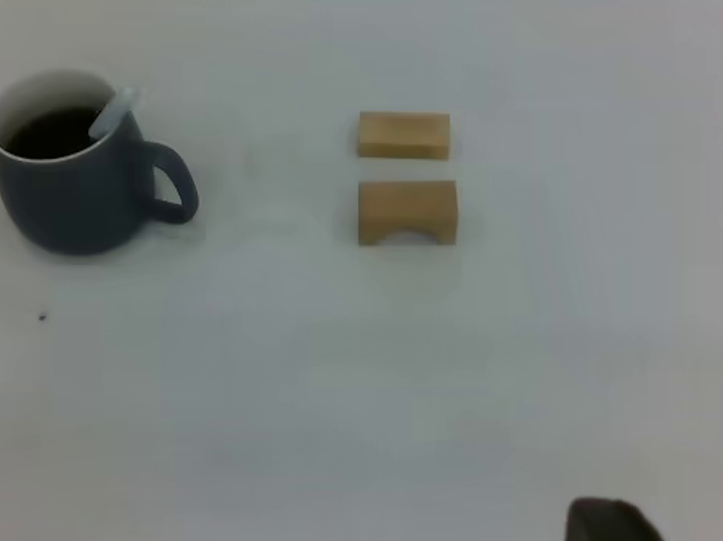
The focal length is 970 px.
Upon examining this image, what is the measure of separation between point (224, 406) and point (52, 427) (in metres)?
0.095

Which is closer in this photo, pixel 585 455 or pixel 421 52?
pixel 585 455

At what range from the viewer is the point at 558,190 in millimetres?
636

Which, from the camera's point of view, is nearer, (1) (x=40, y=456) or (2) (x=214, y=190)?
(1) (x=40, y=456)

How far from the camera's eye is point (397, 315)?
1.892 ft

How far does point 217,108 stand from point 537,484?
1.087 ft

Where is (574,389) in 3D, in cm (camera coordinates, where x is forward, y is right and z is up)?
(55.2, 11.8, -6.6)

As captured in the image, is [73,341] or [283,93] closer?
[73,341]

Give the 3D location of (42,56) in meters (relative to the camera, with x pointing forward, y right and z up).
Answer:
(0.694, -0.228, 0.153)

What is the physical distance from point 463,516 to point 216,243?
22.5 cm

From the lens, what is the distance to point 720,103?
68.5 cm

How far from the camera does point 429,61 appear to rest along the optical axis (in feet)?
2.302

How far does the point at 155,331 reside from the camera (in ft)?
1.852

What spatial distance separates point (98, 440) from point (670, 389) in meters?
0.316

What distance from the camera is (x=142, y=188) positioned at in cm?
59.2

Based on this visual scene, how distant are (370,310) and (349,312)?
0.041ft

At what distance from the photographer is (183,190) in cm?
58.4

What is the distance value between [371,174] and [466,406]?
0.176 metres

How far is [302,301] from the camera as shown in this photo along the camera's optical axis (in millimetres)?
580

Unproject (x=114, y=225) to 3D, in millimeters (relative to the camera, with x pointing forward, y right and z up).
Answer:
(580, -148, 27)

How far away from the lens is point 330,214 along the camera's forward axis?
24.39 inches
